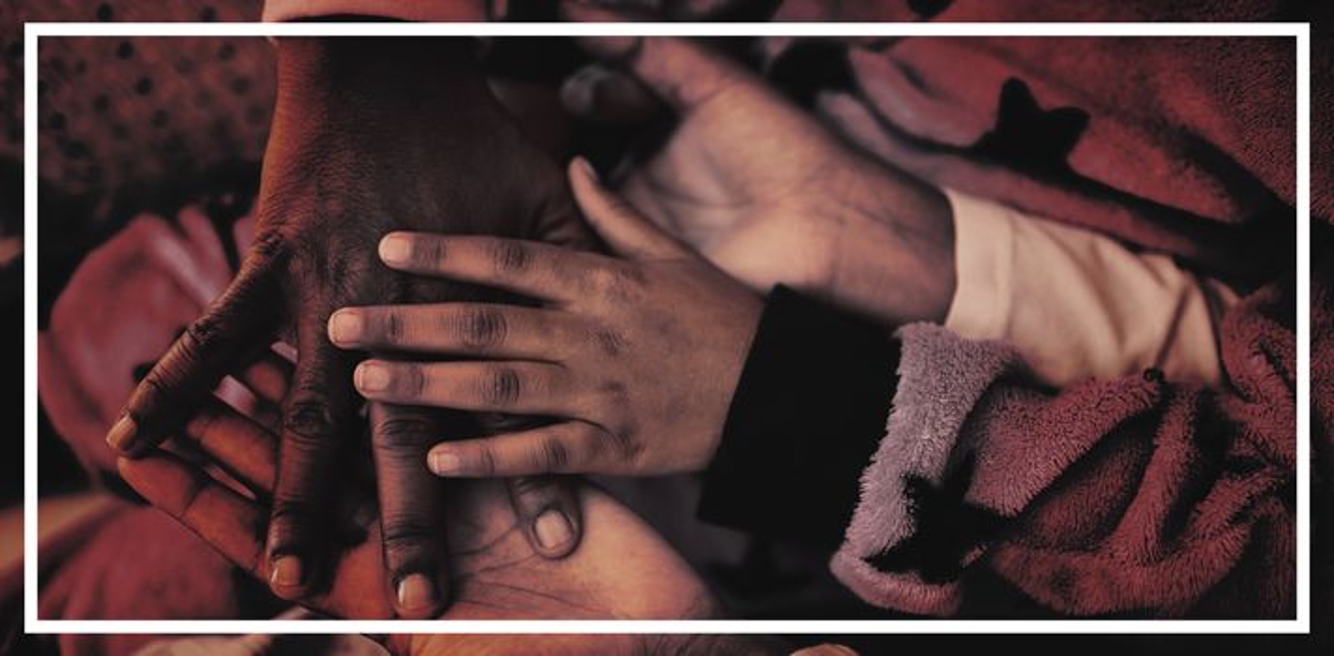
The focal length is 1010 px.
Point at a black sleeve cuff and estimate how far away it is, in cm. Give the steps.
Location: (802, 422)
Edges: (763, 533), (840, 312)
Span in pixels = sqrt((840 - 763)**2 + (533 - 312)**2) = 234 px
Real span ~ 7.4 cm
Depth = focal length * real span / span in pixels = 1010 * 7.4 / 234 = 31.9 cm
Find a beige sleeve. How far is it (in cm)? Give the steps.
Location: (1080, 298)
Edges: (956, 257), (1215, 343)
Span in pixels = sqrt((1215 - 956)**2 + (343 - 257)**2) = 273 px
Real span ~ 9.6 cm
Depth = focal length * real span / span in pixels = 1010 * 9.6 / 273 = 35.5 cm
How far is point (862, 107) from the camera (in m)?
0.391
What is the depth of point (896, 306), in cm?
36.4
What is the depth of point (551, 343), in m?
0.313
